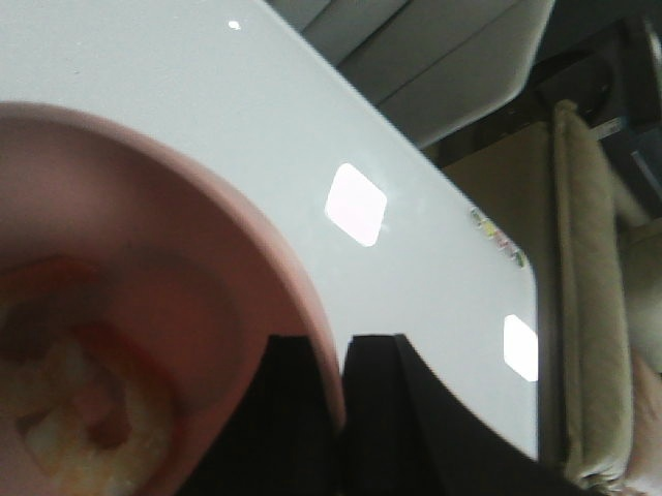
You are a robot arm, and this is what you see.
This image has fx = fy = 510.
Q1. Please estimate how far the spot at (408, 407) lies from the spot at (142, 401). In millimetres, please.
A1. Roughly 109 mm.

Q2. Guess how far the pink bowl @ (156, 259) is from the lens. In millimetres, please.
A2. Somewhere near 164 mm.

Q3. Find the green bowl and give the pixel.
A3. There isn't a green bowl in this view.

